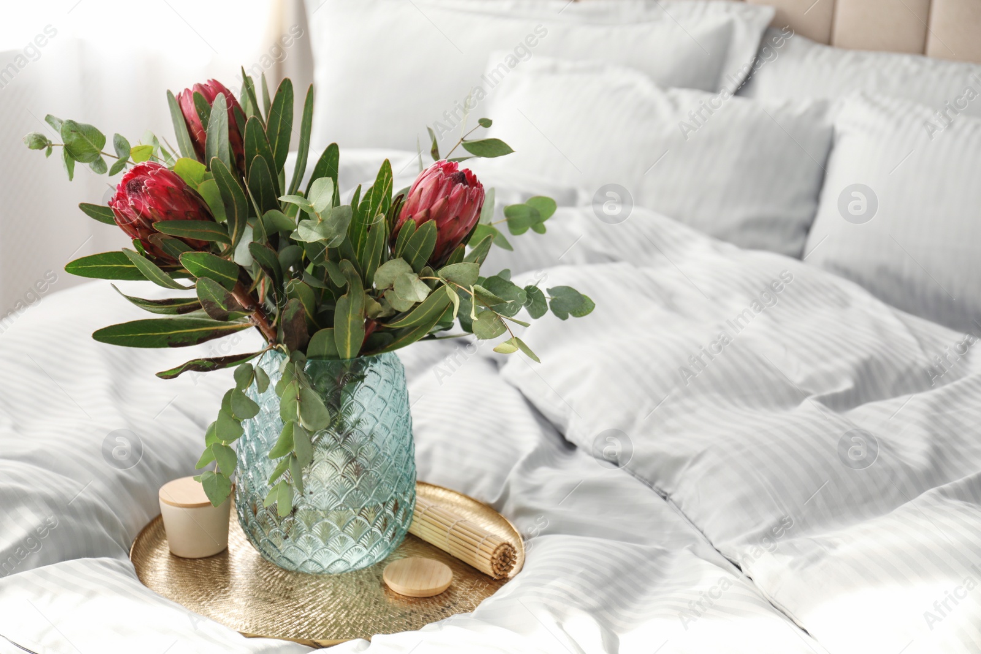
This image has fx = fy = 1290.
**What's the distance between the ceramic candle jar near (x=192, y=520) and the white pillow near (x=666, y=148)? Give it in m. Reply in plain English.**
Straight line: 1.19 m.

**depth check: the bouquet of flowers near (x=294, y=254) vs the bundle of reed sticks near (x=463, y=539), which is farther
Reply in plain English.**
The bundle of reed sticks sits farther back.

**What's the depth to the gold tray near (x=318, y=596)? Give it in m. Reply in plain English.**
Around 1.19 m.

